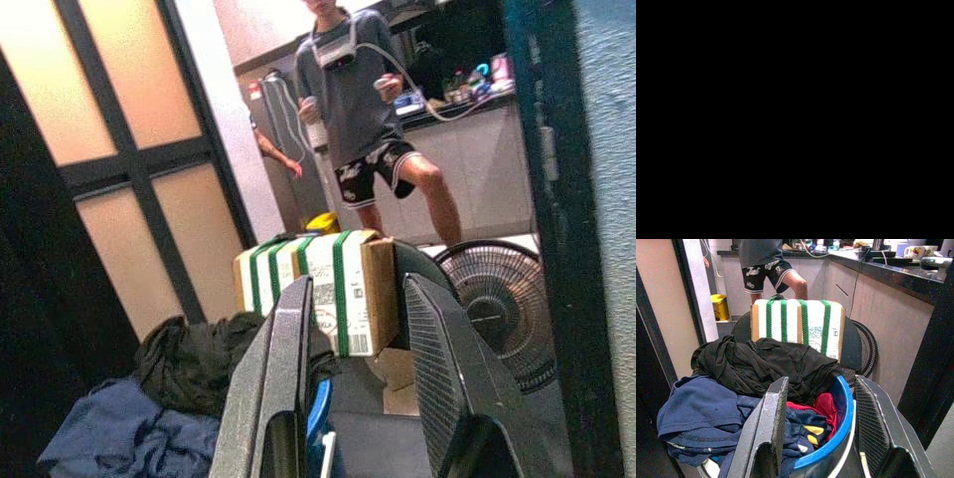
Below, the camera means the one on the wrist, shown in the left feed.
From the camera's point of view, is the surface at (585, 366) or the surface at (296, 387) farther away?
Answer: The surface at (585, 366)
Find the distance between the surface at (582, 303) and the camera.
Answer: 12.1 in
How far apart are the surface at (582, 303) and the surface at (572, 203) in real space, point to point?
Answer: 3.2 in
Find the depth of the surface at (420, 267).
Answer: 26.8 in
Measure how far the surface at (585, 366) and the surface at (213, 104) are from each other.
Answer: 53.6 in
